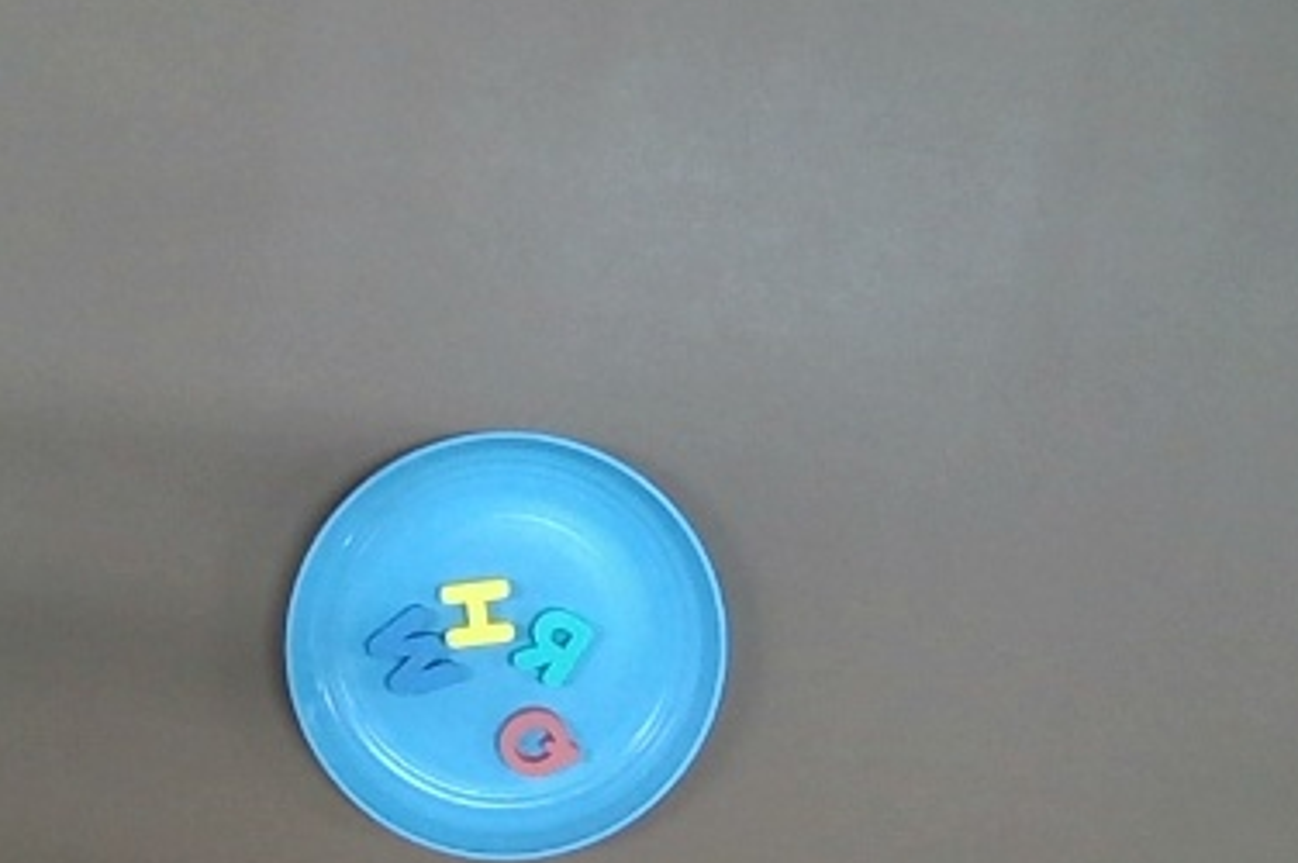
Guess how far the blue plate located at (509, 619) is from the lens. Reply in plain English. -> The distance between the lens and the blue plate located at (509, 619) is 61.0 centimeters.
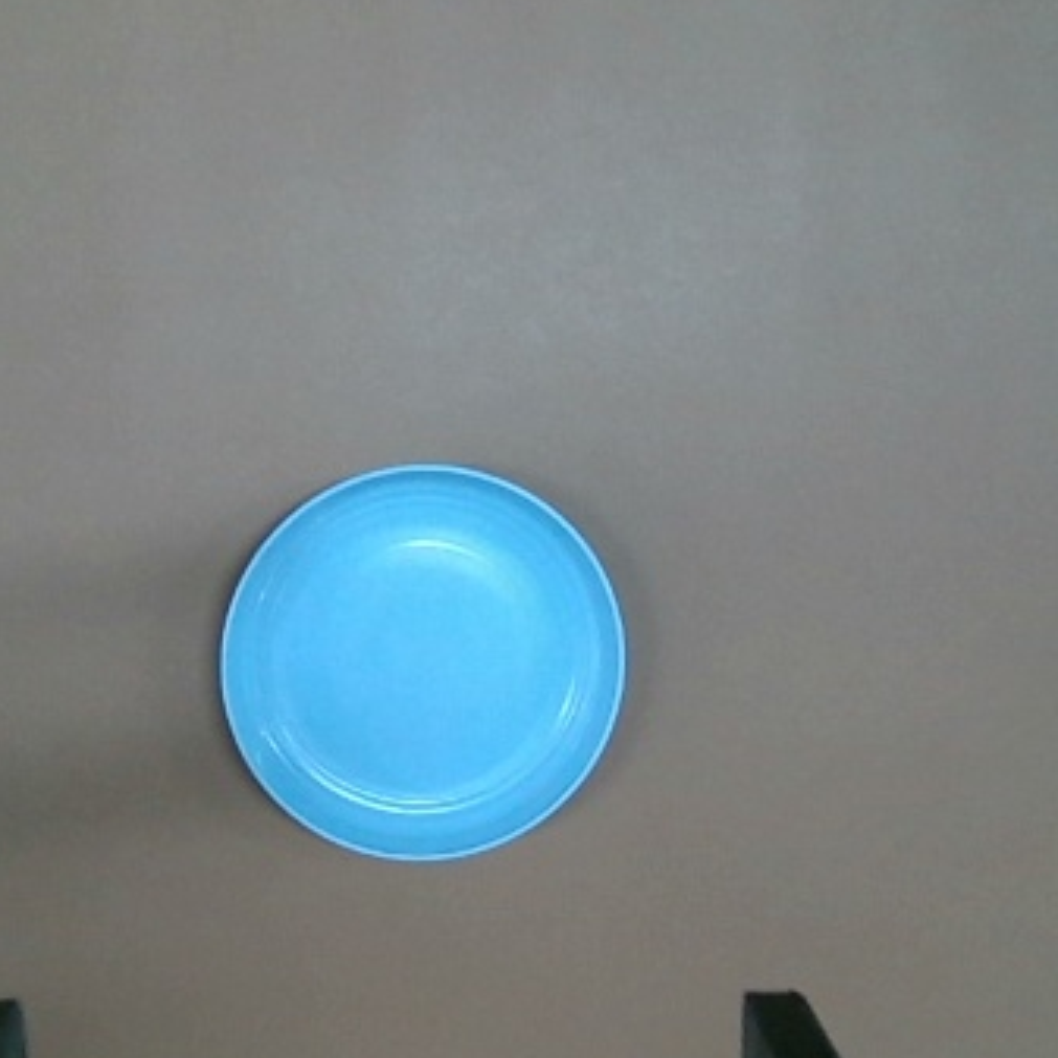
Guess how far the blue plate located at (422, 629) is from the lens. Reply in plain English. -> The distance between the lens and the blue plate located at (422, 629) is 60.7 centimeters.
